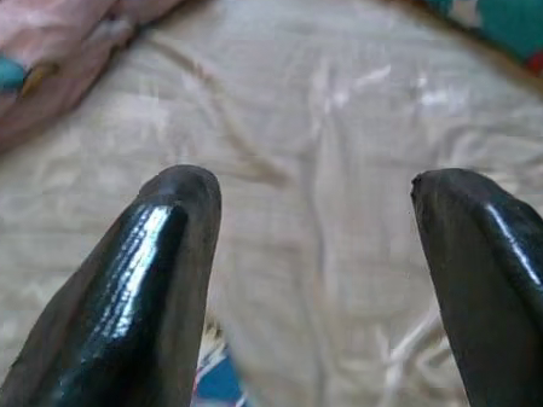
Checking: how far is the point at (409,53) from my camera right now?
70.1 centimetres
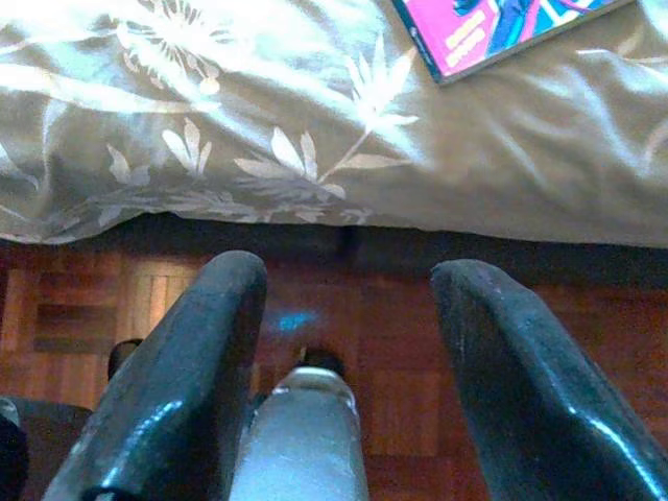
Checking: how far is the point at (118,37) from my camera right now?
24.2 centimetres
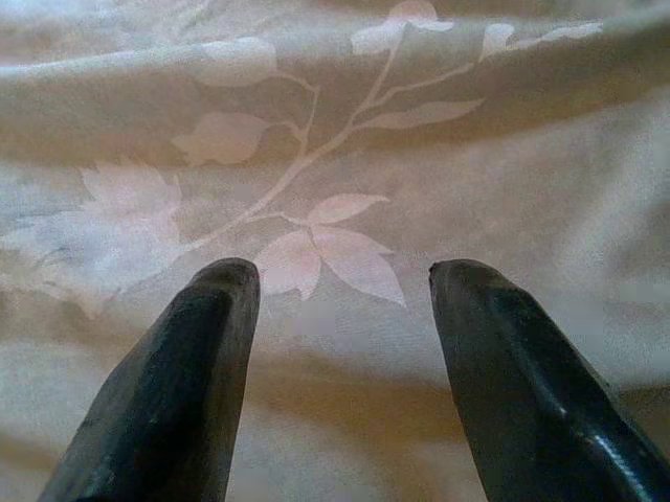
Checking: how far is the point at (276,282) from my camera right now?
13.1 centimetres
